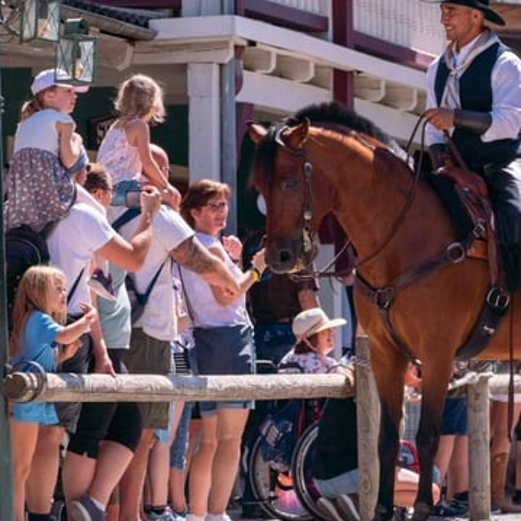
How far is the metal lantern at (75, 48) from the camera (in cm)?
1150.0
